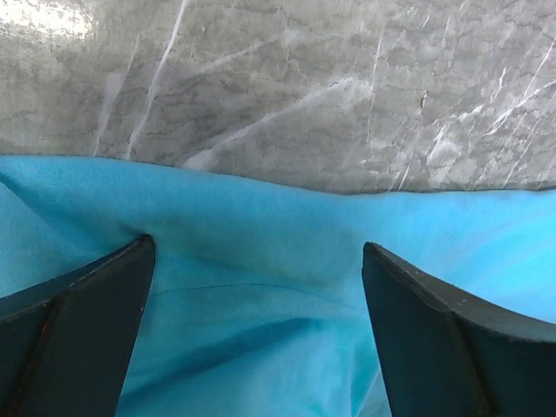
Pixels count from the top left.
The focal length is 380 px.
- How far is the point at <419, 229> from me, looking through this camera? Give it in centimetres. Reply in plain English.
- The camera sees the point at <419, 229> at a depth of 20.5 centimetres.
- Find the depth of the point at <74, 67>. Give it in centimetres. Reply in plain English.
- The estimated depth of the point at <74, 67> from the camera is 12.6 centimetres.
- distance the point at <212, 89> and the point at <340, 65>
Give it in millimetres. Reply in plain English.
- The distance separating the point at <212, 89> and the point at <340, 65> is roughly 60 millimetres.
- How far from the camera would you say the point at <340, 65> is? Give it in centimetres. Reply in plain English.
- The point at <340, 65> is at a depth of 16.8 centimetres.
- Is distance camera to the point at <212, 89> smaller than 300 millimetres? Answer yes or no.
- yes
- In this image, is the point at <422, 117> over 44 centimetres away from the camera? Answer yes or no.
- no
